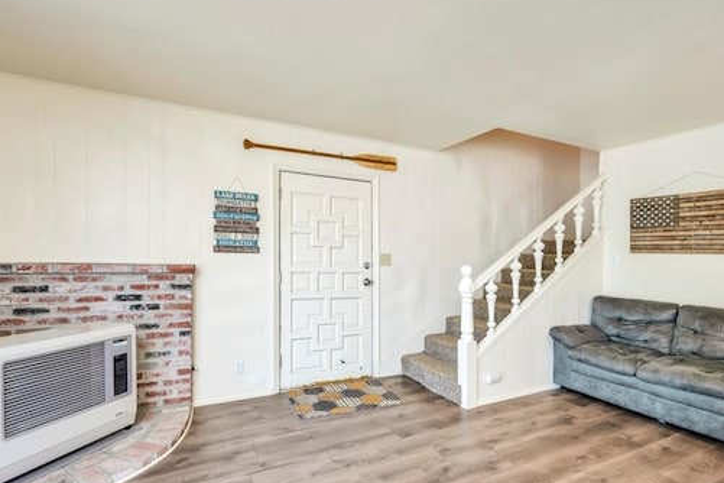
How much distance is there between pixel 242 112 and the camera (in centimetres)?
337

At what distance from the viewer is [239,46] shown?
90.7 inches

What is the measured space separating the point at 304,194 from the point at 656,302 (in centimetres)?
342

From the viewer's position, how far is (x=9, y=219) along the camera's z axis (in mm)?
2775

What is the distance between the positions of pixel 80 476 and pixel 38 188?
6.23 ft

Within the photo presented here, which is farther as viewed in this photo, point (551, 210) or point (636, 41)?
point (551, 210)

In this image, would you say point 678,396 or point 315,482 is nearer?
point 315,482

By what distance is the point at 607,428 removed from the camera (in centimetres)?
285

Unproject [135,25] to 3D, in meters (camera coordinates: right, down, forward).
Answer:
(-1.18, -1.13, 2.12)

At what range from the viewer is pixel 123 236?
3080 mm

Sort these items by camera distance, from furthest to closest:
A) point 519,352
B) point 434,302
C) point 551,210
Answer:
point 551,210 > point 434,302 > point 519,352

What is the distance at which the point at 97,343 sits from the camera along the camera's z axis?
2560 millimetres

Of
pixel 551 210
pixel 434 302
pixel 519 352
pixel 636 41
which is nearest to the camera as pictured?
pixel 636 41

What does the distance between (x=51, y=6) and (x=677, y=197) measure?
4.73 metres

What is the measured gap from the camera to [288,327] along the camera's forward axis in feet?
12.0

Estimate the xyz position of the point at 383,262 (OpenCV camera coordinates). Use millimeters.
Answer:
(239, 218, 4088)

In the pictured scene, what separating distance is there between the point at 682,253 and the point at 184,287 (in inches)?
172

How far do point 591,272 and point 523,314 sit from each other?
1.08m

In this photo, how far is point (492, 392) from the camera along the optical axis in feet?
11.1

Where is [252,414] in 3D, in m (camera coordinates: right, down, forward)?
(-0.85, 1.36, 3.14)

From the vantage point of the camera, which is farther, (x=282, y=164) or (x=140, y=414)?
(x=282, y=164)

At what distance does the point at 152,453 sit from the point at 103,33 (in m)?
2.42

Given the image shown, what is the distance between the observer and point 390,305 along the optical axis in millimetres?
4117
